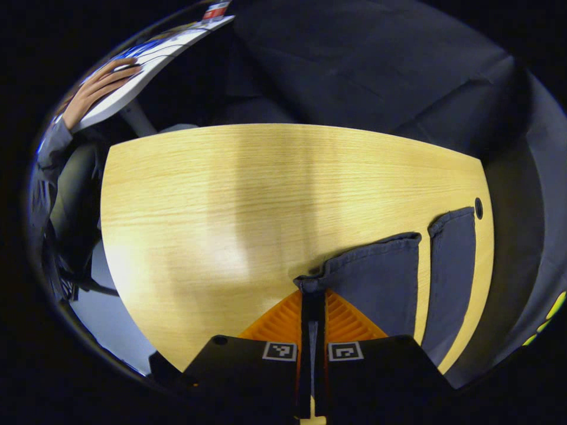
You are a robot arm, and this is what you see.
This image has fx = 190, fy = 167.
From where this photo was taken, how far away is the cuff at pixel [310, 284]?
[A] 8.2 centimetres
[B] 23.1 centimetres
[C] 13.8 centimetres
C

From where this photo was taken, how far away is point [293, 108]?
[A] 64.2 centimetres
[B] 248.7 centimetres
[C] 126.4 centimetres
A

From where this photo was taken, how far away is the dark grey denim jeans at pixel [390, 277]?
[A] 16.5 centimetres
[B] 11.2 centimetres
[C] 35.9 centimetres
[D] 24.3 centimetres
A

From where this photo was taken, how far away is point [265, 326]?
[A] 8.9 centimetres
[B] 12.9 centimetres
A

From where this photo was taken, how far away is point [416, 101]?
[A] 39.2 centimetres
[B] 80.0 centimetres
A

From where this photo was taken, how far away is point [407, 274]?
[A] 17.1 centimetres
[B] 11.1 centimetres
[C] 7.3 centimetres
A

